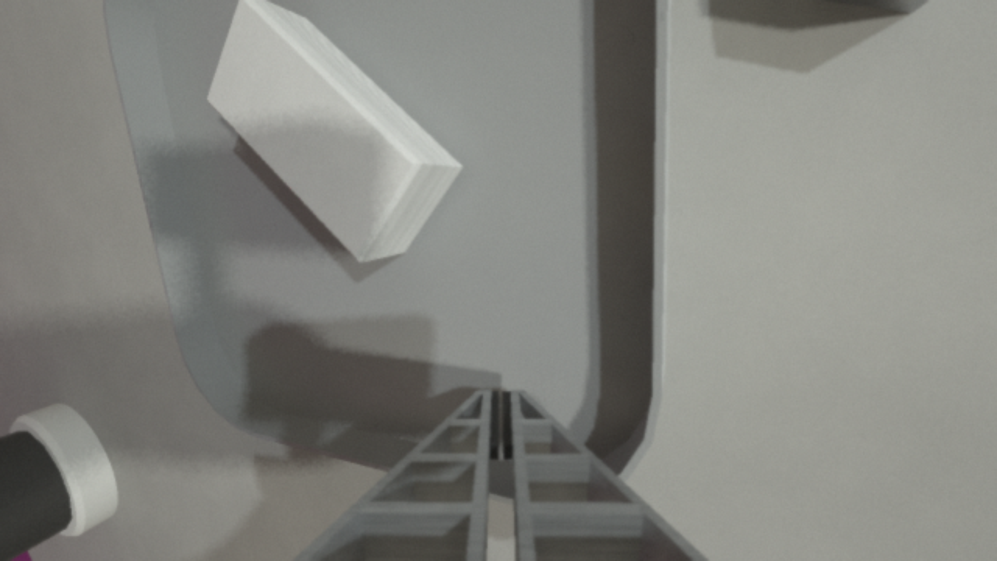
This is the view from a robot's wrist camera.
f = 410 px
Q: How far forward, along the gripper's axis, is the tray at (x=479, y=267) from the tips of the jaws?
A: Around 0.7 in.
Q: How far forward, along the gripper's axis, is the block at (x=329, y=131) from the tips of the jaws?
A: Around 0.5 in.
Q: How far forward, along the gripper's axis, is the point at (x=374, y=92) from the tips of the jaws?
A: Around 1.0 in.
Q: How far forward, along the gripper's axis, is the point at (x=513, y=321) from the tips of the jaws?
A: Around 0.5 in.
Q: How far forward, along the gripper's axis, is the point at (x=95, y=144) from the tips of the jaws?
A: Around 4.3 in.
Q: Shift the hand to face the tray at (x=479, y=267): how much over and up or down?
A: Left by 0.3 in / up by 1.3 in.
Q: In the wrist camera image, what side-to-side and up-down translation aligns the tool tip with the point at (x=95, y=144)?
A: Left by 7.9 in / up by 2.8 in.
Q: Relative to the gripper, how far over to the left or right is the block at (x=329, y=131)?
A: Left by 1.8 in.
